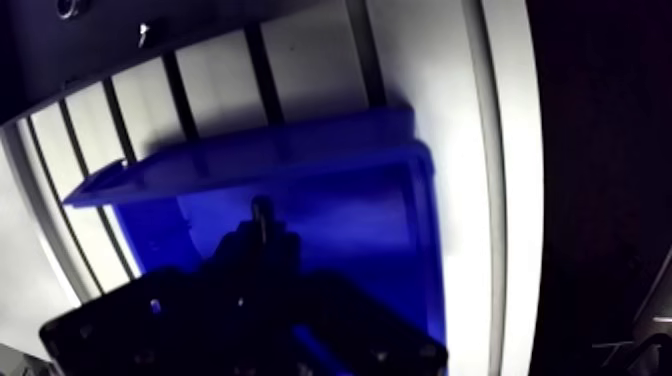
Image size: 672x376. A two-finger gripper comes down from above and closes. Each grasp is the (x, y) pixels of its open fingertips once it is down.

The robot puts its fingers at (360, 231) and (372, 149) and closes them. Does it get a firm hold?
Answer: No

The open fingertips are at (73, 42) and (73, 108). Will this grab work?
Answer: No

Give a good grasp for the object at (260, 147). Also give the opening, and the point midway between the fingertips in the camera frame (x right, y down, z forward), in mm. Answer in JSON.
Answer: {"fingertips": [[238, 195], [247, 110]], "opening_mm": 36, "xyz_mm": [-35, -17, 145]}

